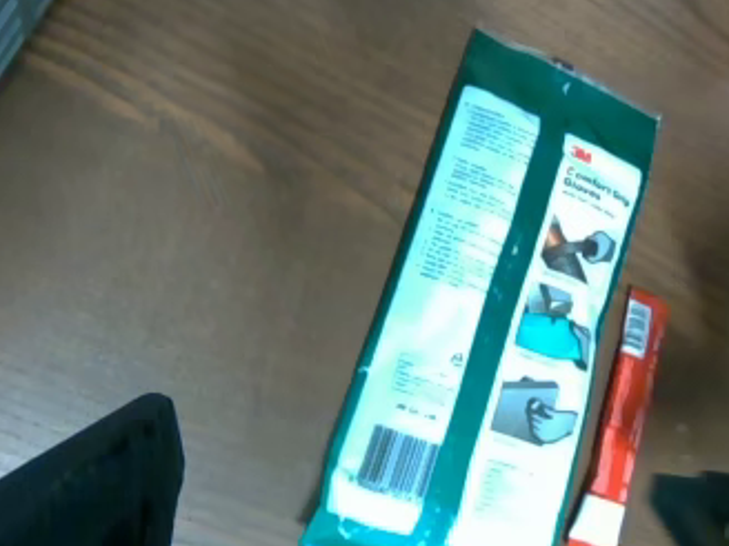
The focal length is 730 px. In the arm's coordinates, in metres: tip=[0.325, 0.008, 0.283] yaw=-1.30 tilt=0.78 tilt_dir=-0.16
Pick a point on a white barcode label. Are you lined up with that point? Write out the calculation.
White barcode label: pixel (396, 469)
Where the gripper would land if it went straight down: (234, 374)
Gap right in the picture ≈ 0.082 m
Gap up in the picture ≈ -0.046 m
Picture right, in the arm's axes = (cos(yaw), sin(yaw)) = (cos(-1.30), sin(-1.30)) = (0.267, -0.964)
Picture up, in the arm's axes = (-sin(yaw), cos(yaw)) = (0.964, 0.267)
Move = gap right * picture right + gap up * picture up = 0.082 * (0.267, -0.964) + (-0.046) * (0.964, 0.267) = (-0.022, -0.091) m
Goal = tip + move = (0.325, 0.008) + (-0.022, -0.091) = (0.303, -0.083) m
Distance to move = sqrt((-0.022)^2 + (-0.091)^2) = 0.094 m
Lined up (within 0.02 m)? 0.094 >= 0.02, so no
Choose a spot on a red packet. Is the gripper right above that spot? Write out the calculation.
Red packet: pixel (594, 536)
Where the gripper would land if it went straight down: (234, 374)
Gap right in the picture ≈ 0.203 m
Gap up in the picture ≈ -0.087 m
Picture right, in the arm's axes = (cos(yaw), sin(yaw)) = (cos(-1.30), sin(-1.30)) = (0.267, -0.964)
Picture up, in the arm's axes = (-sin(yaw), cos(yaw)) = (0.964, 0.267)
Move = gap right * picture right + gap up * picture up = 0.203 * (0.267, -0.964) + (-0.087) * (0.964, 0.267) = (-0.030, -0.219) m
Goal = tip + move = (0.325, 0.008) + (-0.030, -0.219) = (0.295, -0.211) m
Distance to move = sqrt((-0.030)^2 + (-0.219)^2) = 0.221 m
Lined up (within 0.02 m)? 0.221 >= 0.02, so no
